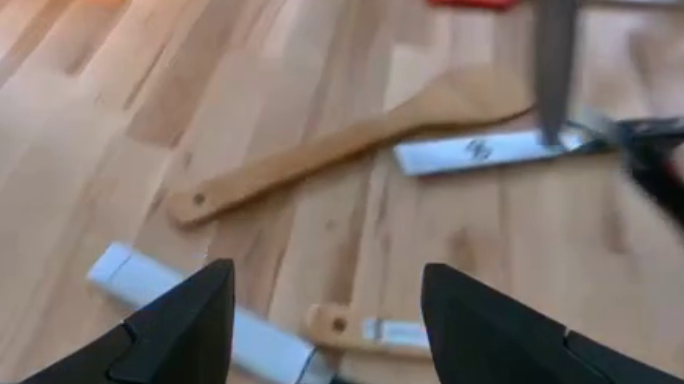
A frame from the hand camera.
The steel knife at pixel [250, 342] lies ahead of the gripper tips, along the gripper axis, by 5.1 inches.
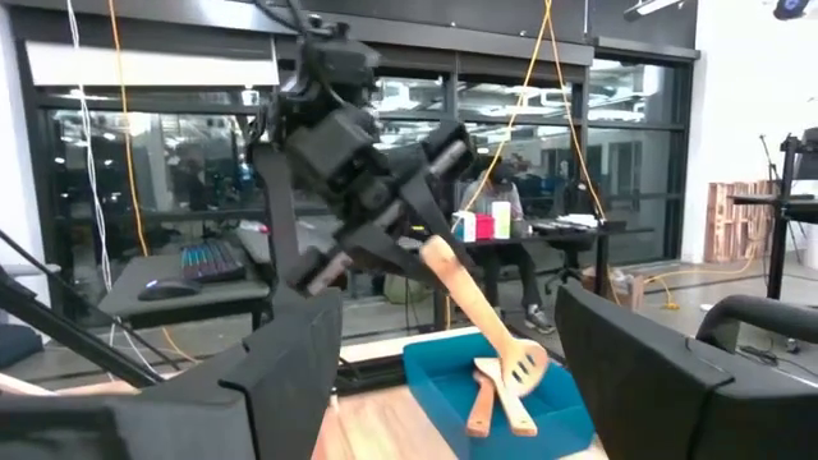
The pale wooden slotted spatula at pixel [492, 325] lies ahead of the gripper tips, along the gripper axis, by 5.5 inches.
